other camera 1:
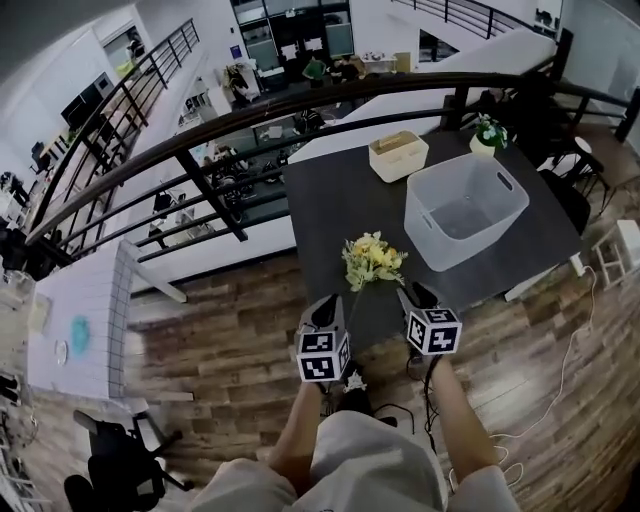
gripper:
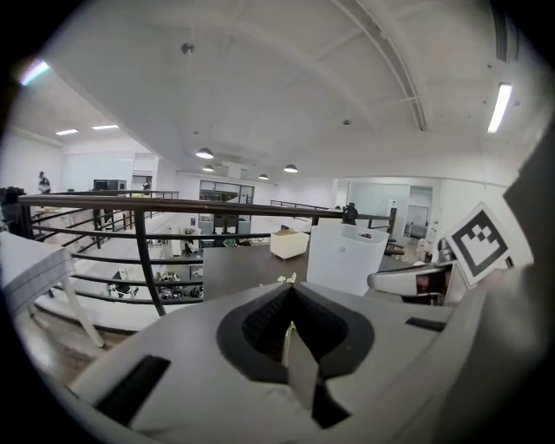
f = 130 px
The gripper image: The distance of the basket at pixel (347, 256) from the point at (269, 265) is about 0.37 m.
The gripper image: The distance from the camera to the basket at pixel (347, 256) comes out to 0.37 m.
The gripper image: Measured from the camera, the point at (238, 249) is 0.73 m away.
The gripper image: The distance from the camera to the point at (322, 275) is 0.44 m.
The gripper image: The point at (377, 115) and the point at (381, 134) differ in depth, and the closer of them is the point at (377, 115).
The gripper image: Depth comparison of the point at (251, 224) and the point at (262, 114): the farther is the point at (251, 224).
